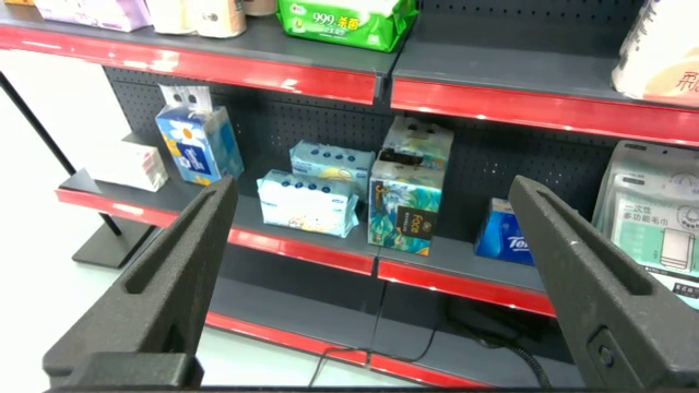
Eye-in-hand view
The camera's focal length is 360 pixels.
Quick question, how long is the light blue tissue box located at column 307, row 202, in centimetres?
19.9 cm

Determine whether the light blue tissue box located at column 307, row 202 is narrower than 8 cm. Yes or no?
no

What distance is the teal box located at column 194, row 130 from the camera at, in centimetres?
76.8 cm

